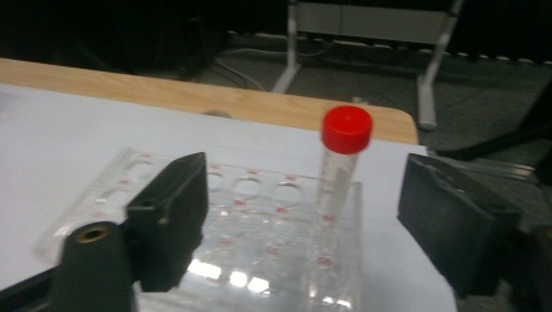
### what depth is the red-capped tube seen at <339, 169> at
About 0.129 m.

### For this image, is the spot at pixel <441, 44> less than 2.4 m away from the camera? True or false?
True.

### how far between the spot at pixel <262, 109> and the red-capped tube seen at <339, 169>
About 0.265 m.

### What is the true 3D distance from the spot at pixel <220, 268> to the spot at pixel <251, 271>?
About 0.015 m.

### Which is the closer of the two, the spot at pixel <262, 109> or the spot at pixel <98, 37>?
The spot at pixel <262, 109>.

